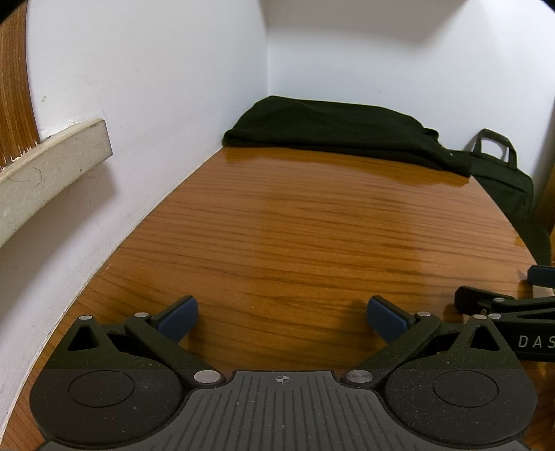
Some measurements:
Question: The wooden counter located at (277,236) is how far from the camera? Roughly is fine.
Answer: 21 centimetres

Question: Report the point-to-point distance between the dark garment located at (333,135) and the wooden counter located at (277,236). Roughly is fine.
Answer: 25 centimetres

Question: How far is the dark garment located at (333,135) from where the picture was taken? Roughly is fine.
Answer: 39 centimetres

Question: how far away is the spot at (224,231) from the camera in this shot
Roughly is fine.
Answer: 21 centimetres

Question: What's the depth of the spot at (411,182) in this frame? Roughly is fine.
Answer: 31 centimetres

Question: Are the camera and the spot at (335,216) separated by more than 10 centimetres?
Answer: Yes

